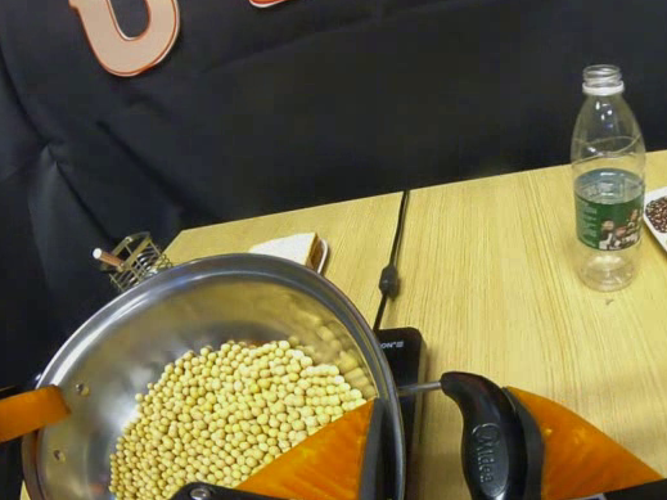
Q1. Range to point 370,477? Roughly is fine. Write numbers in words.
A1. Nine centimetres.

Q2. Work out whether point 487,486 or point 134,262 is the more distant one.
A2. Point 134,262.

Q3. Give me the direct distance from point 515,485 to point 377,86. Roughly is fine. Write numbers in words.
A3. Sixty centimetres.

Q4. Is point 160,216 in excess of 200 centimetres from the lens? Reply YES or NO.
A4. NO.

